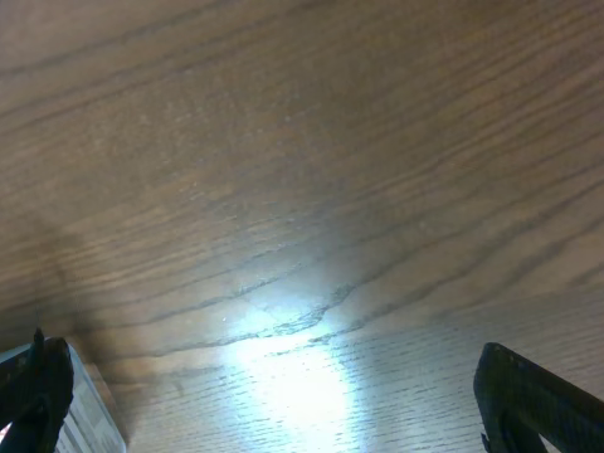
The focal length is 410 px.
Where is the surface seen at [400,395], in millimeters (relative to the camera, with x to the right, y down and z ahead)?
(64, 111, 271)

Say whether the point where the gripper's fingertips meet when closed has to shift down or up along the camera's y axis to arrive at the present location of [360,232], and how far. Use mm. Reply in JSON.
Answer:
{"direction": "up", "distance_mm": 31}

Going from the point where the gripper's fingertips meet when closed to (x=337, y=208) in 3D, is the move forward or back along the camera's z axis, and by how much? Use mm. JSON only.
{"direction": "forward", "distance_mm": 149}

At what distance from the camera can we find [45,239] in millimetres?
265

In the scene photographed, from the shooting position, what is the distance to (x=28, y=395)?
75 millimetres

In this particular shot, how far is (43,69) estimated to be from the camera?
0.237m

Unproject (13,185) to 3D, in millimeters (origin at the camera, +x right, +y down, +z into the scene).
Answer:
(-193, -27, 257)

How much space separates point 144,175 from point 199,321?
0.103 m

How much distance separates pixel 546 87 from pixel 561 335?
0.143 metres

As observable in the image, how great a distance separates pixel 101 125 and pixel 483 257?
24.3 cm

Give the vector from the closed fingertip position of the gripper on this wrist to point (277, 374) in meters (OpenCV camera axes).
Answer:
(-0.010, 0.065, 0.181)

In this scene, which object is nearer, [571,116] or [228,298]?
[571,116]

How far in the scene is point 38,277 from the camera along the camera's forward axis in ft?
0.895

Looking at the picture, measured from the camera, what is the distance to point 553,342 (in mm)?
254

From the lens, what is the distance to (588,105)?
0.723ft

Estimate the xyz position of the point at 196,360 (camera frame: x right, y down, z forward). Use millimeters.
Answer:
(-73, 93, 278)

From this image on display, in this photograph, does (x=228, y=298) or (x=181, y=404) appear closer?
(x=228, y=298)

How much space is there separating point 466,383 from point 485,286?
0.066m

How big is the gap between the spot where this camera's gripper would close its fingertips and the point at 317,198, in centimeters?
15.8

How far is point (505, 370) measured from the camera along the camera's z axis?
0.288 feet

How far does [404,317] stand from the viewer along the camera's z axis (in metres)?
0.258

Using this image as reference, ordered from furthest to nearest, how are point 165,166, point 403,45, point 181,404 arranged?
point 181,404, point 165,166, point 403,45

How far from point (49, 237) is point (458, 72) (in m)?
0.272

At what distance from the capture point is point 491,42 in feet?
0.709

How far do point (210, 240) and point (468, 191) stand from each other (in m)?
0.155

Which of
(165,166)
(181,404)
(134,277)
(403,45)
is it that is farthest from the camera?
(181,404)

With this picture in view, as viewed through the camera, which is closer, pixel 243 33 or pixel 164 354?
pixel 243 33
